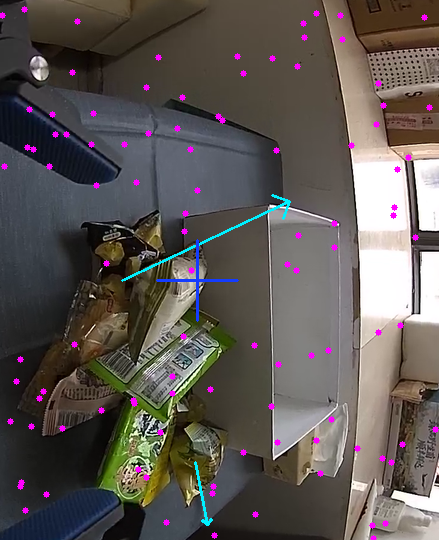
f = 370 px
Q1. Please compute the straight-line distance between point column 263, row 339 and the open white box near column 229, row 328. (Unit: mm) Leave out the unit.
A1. 46

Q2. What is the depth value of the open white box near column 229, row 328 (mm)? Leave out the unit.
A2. 414

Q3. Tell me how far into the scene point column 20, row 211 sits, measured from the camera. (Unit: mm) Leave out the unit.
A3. 293

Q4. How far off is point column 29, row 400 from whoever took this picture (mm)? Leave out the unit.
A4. 269

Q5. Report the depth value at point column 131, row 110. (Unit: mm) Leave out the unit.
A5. 391

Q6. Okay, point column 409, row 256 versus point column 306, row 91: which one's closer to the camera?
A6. point column 306, row 91

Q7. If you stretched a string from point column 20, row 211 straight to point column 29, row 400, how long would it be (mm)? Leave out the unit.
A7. 165

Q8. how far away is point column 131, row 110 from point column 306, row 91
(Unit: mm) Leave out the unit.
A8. 357

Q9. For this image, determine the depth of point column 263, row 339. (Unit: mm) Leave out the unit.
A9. 385

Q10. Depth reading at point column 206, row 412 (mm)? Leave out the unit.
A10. 441

